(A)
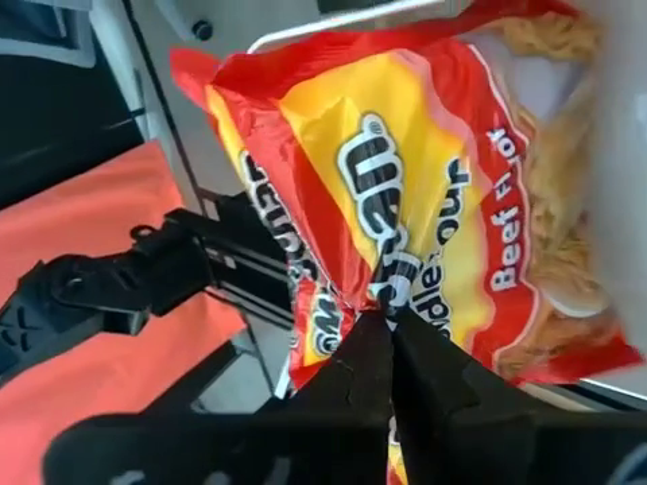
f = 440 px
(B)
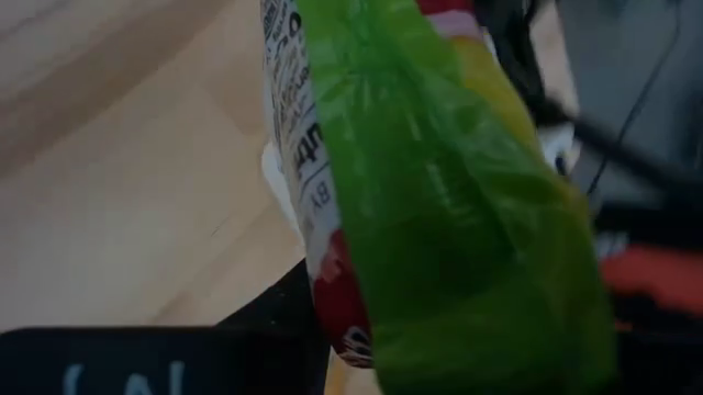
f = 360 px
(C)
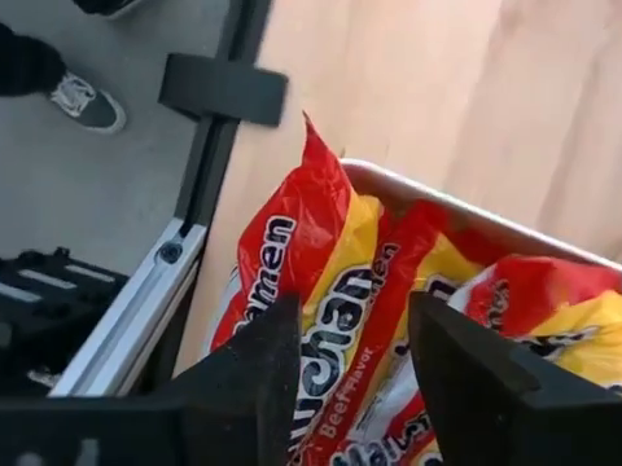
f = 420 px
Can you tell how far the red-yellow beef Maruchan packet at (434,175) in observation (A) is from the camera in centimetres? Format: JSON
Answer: {"value_cm": 10.2}
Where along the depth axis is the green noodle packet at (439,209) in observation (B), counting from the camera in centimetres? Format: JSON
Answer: {"value_cm": 5.4}
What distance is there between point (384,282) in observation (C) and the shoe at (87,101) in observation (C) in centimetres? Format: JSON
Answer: {"value_cm": 100.0}
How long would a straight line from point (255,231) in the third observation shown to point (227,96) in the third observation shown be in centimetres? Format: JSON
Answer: {"value_cm": 9.6}
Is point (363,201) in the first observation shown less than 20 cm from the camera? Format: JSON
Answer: {"value": true}
